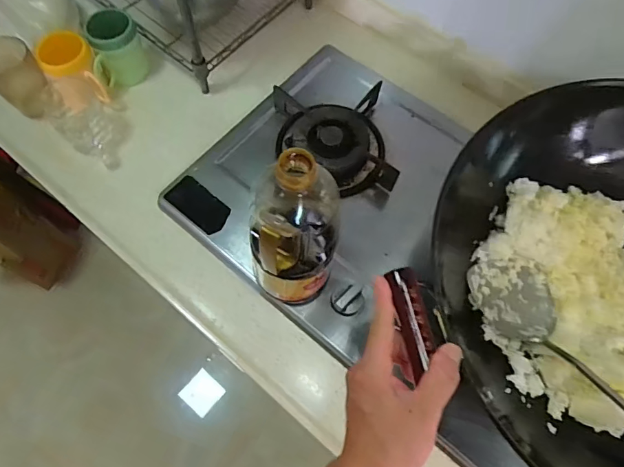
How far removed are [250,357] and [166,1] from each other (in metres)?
0.58

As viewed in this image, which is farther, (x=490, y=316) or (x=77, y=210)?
(x=77, y=210)

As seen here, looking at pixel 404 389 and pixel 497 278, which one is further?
pixel 497 278

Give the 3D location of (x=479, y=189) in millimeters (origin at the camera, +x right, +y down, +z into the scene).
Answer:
(191, -51, 530)

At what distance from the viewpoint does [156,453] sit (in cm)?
137.3

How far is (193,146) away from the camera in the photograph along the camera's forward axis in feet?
2.50

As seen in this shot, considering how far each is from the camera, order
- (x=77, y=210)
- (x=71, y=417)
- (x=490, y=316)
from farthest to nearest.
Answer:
(x=71, y=417)
(x=77, y=210)
(x=490, y=316)

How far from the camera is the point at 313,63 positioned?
2.536ft

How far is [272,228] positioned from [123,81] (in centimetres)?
55.7

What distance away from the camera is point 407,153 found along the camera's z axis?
0.76m

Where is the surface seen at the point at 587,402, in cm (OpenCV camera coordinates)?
(28.4, 17.6, 48.6)

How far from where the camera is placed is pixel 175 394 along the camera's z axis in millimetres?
1450

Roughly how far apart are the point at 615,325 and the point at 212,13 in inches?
28.78

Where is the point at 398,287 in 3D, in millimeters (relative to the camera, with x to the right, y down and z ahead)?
(76, 48, 405)

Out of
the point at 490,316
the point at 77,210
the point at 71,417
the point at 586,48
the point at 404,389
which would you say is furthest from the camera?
the point at 71,417

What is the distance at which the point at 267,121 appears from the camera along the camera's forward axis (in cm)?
73.3

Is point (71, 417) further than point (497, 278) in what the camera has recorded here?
Yes

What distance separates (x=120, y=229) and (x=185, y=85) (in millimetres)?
270

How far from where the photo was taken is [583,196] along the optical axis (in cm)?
57.4

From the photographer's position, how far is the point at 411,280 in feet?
1.31

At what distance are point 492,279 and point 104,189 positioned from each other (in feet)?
1.94

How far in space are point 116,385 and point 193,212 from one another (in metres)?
1.04

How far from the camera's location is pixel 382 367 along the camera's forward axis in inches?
13.97
